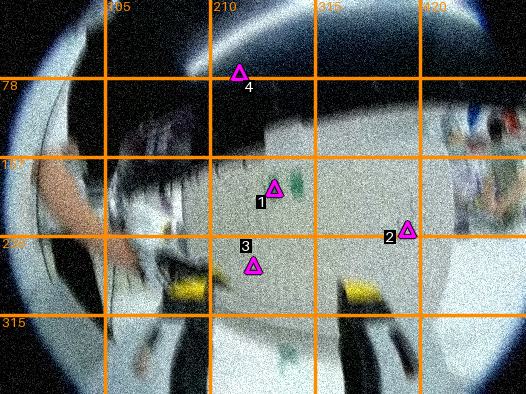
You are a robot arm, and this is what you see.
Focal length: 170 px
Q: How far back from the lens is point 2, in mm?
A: 221 mm
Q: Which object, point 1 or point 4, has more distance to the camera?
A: point 4
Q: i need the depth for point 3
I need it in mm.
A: 388 mm
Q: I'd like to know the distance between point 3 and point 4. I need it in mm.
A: 2445 mm
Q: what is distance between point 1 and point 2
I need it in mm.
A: 266 mm
